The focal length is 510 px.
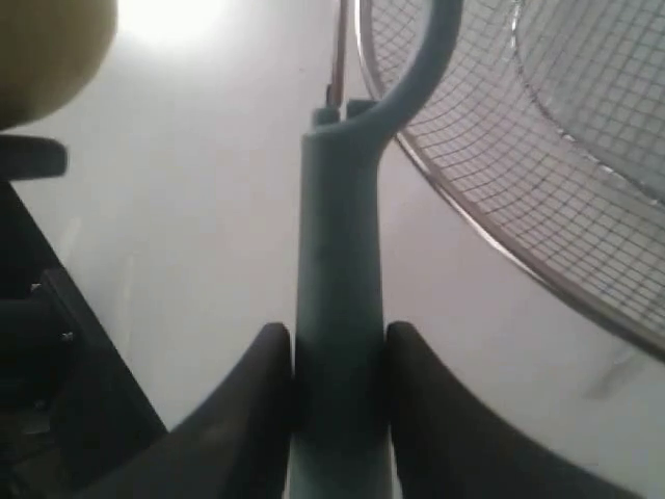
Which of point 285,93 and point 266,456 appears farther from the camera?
point 285,93

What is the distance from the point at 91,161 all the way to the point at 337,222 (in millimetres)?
414

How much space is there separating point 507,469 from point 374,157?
0.074 meters

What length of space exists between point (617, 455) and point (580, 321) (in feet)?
0.172

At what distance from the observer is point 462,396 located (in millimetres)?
85

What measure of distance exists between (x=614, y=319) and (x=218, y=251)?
254 mm

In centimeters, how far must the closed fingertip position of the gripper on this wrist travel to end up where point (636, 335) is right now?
9.2

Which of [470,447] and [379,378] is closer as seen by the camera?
[470,447]

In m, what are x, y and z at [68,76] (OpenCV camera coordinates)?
(-0.047, -0.027, 0.091)

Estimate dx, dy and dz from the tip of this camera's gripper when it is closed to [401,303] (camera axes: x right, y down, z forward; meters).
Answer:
(0.035, 0.005, 0.144)

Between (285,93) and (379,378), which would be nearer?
(379,378)

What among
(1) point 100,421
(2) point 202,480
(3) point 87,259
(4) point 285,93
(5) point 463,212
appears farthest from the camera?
(3) point 87,259

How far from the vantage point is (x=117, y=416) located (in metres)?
0.387

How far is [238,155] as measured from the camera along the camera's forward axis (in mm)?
349

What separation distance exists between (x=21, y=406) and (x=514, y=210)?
0.411m

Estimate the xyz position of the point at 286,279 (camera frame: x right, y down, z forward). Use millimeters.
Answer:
(-28, 31, 313)

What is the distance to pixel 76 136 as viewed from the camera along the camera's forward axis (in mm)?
483

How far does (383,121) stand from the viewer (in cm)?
12.1

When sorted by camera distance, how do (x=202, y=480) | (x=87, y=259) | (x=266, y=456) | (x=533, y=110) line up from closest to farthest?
(x=202, y=480) → (x=266, y=456) → (x=533, y=110) → (x=87, y=259)

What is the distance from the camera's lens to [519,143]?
0.234 meters

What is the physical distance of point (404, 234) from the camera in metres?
0.268

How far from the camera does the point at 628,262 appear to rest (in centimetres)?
20.5

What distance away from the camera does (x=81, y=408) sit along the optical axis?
1.344 feet

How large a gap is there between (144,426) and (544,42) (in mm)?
352

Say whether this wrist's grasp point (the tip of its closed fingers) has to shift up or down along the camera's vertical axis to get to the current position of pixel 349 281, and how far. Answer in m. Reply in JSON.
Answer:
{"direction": "up", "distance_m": 0.022}

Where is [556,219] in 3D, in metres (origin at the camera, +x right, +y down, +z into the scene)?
(0.096, -0.004, 0.221)

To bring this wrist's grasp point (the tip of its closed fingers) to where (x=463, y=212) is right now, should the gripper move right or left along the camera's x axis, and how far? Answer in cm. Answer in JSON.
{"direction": "right", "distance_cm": 4.6}
